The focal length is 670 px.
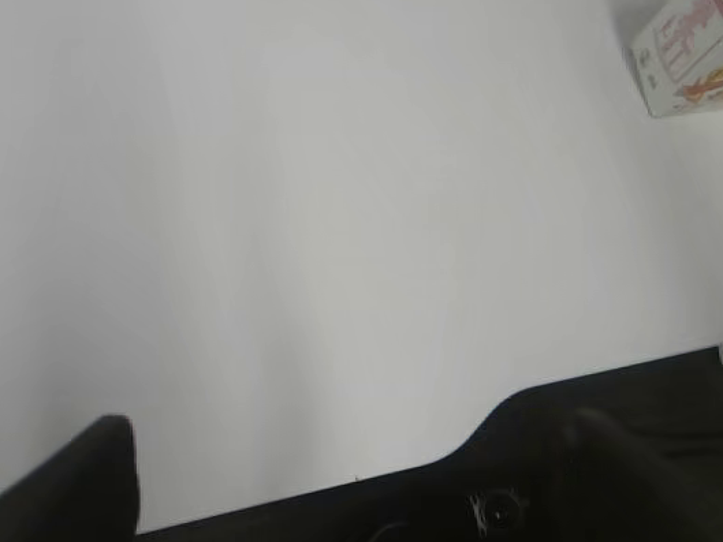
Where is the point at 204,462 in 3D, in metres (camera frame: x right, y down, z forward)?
(-0.073, 0.089, 0.312)

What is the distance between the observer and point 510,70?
0.397 meters

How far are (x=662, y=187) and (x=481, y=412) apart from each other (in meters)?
0.167

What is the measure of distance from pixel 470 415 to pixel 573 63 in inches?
8.56

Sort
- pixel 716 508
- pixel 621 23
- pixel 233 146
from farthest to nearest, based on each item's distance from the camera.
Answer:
pixel 621 23
pixel 233 146
pixel 716 508

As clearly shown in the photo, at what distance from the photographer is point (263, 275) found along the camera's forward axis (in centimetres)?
34.2

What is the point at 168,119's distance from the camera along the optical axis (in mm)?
361

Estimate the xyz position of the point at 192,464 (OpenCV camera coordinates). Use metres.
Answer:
(-0.079, 0.090, 0.311)

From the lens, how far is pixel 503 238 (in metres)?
0.365

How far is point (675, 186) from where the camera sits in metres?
0.388

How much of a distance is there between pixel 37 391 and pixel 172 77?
180 mm

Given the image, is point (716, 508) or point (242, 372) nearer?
point (716, 508)

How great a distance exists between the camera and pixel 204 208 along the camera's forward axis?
0.349 metres

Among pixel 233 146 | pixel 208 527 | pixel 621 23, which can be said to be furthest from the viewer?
pixel 621 23

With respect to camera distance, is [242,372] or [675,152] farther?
[675,152]

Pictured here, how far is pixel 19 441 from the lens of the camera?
30.5 cm

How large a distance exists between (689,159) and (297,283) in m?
0.236

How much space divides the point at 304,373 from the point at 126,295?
9.6 cm

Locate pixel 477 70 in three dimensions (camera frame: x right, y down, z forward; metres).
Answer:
(0.067, -0.117, 0.394)

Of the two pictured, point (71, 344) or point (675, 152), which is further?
point (675, 152)

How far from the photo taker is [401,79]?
38.6cm

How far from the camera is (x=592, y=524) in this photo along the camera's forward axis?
103 millimetres

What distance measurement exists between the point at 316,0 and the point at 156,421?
0.828 ft
